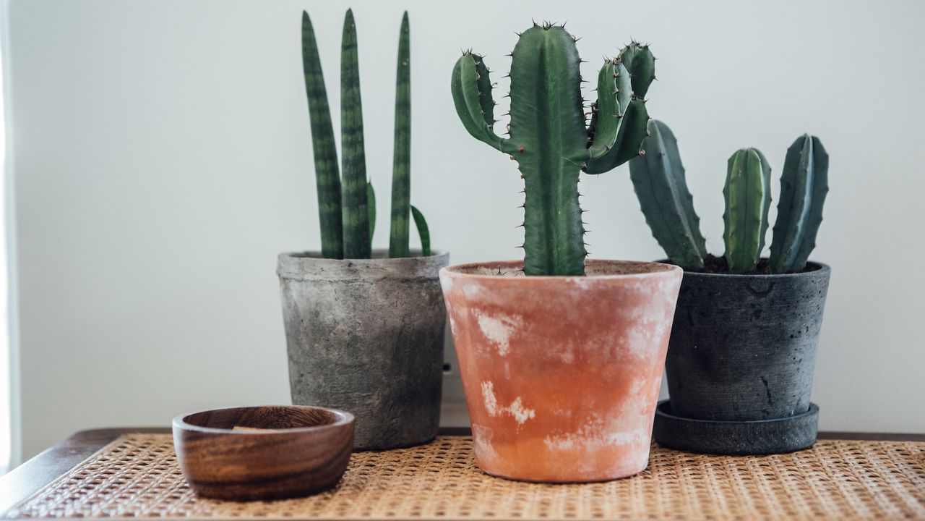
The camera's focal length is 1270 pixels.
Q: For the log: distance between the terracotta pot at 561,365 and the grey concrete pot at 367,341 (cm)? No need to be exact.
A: That's roughly 16 cm.
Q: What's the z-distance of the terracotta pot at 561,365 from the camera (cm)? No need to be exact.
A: It's about 84 cm away.
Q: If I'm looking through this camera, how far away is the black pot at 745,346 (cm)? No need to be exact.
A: It's 91 cm away.
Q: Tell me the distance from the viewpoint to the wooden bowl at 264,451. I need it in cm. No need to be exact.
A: 80 cm or so.
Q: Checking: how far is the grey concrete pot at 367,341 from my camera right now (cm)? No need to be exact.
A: The depth is 94 cm.
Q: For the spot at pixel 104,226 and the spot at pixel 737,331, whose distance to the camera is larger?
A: Looks like the spot at pixel 104,226.
